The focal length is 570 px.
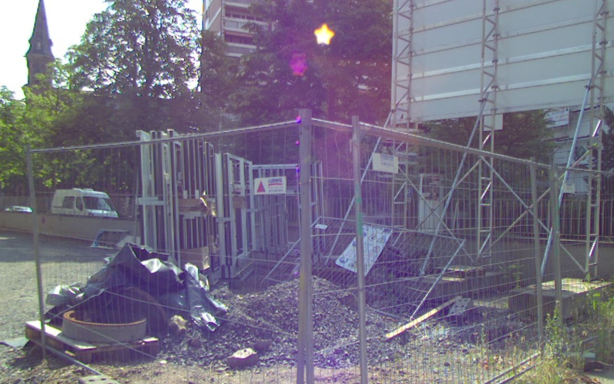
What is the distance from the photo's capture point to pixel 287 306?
675 centimetres

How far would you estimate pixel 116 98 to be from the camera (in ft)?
102

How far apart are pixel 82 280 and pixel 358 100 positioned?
1324cm

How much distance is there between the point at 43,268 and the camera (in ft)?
45.0

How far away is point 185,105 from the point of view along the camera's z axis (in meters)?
28.1

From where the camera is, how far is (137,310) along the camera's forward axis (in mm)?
5688

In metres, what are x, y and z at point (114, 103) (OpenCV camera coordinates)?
(-8.96, -3.95, 26.69)

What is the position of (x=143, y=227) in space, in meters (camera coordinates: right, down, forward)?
(-2.23, 0.47, 7.77)

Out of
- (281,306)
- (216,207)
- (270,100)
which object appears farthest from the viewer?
(270,100)

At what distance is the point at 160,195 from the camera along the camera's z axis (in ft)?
25.1

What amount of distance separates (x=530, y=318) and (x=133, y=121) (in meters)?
24.6

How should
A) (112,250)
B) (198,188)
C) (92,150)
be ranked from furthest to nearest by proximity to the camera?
(198,188) → (112,250) → (92,150)

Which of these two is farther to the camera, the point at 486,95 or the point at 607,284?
the point at 486,95

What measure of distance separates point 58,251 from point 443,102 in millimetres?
13990

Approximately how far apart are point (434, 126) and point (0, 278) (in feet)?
93.5

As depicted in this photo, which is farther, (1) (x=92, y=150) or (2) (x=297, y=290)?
(2) (x=297, y=290)

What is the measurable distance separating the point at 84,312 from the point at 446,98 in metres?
8.99

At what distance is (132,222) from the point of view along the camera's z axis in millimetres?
7660

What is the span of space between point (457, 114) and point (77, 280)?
861cm

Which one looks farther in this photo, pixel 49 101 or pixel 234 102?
pixel 49 101

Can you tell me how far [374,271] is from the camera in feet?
32.7

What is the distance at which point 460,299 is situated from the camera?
28.2ft

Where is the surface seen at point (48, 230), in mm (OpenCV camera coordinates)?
(-12052, 1720, 26369)
